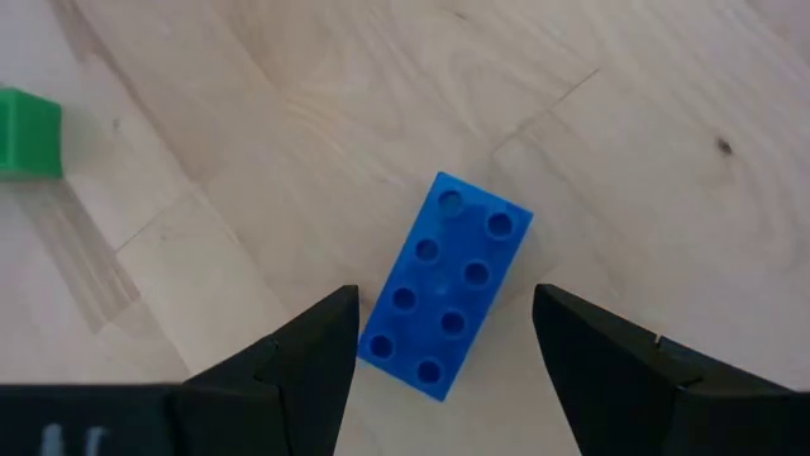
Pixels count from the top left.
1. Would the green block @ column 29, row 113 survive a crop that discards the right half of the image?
Yes
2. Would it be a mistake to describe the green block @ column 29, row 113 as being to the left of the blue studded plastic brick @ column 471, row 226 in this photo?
No
